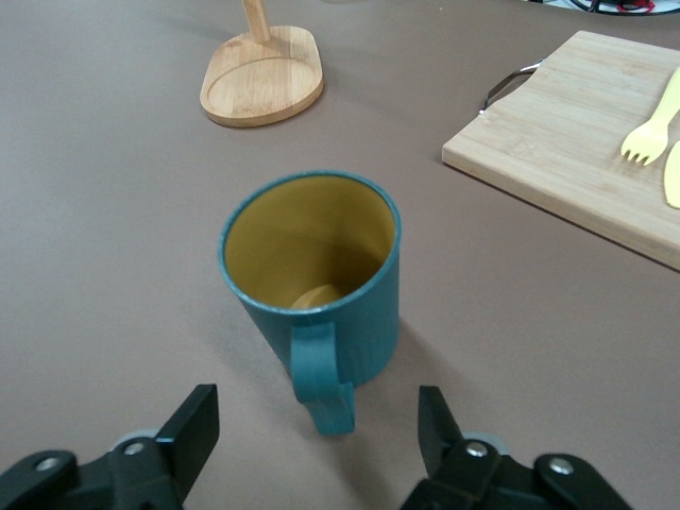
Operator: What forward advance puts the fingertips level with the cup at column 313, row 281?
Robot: 11.4 centimeters.
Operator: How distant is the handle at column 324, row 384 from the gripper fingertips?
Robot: 1.5 centimeters.
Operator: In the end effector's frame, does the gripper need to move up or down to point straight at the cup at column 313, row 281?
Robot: Up.
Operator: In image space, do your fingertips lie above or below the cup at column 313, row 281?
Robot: Below.
